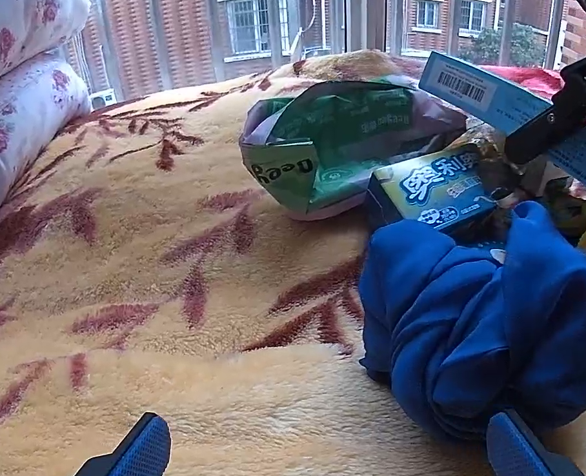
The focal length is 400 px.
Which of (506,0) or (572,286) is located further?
(506,0)

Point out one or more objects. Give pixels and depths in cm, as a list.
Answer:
- yellow-green biscuit box [431,193]: 22.0 cm
- blue cloth [489,322]: 10.5 cm
- green snack bag [328,160]: 29.4 cm

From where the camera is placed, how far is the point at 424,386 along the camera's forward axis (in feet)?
0.386

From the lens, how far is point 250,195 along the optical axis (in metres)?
0.299

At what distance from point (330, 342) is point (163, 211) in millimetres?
170

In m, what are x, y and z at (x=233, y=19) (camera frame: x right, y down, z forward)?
(-0.117, -0.409, 0.652)

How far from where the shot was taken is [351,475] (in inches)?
5.06

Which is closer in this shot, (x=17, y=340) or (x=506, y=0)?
(x=17, y=340)

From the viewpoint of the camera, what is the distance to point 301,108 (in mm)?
271

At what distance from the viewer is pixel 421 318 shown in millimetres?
122

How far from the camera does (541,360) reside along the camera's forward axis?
96mm

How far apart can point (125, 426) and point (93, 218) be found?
200 millimetres

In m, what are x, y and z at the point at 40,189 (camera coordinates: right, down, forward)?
(-0.264, -0.062, 0.356)

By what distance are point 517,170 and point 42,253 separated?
362 millimetres

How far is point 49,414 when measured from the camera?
0.151 m

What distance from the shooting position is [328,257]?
0.250 metres

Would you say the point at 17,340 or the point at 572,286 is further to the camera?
the point at 17,340

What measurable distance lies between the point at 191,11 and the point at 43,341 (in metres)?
0.652
